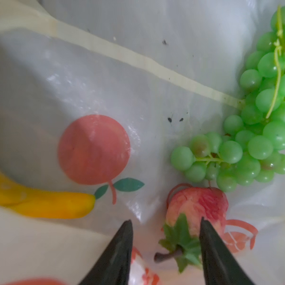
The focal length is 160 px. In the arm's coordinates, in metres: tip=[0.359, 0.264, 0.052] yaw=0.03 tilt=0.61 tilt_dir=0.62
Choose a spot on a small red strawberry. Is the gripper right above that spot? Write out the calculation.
Small red strawberry: pixel (195, 201)
Spot straight below the gripper: (138, 199)
Error right in the image ≈ 0.037 m
Error up in the image ≈ 0.000 m
Image right, in the arm's axes = (cos(yaw), sin(yaw)) = (cos(0.03), sin(0.03)) = (1.000, 0.030)
Image up, in the arm's axes = (-sin(yaw), cos(yaw)) = (-0.030, 1.000)
Move = error right × image right + error up × image up = 0.037 × (1.000, 0.030) + 0.000 × (-0.030, 1.000) = (0.037, 0.001) m
New position = tip + move = (0.359, 0.264) + (0.037, 0.001) = (0.396, 0.265) m
Length of the move = √(0.037² + 0.001²) = 0.037 m
Lined up (within 0.02 m)? 0.037 ≥ 0.02, so no
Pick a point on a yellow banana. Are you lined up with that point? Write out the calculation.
Yellow banana: pixel (55, 204)
Spot straight below the gripper: (138, 199)
Error right in the image ≈ -0.054 m
Error up in the image ≈ 0.016 m, after correcting for the viewing angle (in raw pixels, the point is below the landing spot)
Image right, in the arm's axes = (cos(yaw), sin(yaw)) = (cos(0.03), sin(0.03)) = (1.000, 0.030)
Image up, in the arm's axes = (-sin(yaw), cos(yaw)) = (-0.030, 1.000)
Move = error right × image right + error up × image up = -0.054 × (1.000, 0.030) + 0.016 × (-0.030, 1.000) = (-0.054, 0.014) m
New position = tip + move = (0.359, 0.264) + (-0.054, 0.014) = (0.305, 0.278) m
Length of the move = √((-0.054)² + 0.014²) = 0.056 m
Lined up (within 0.02 m)? 0.056 ≥ 0.02, so no
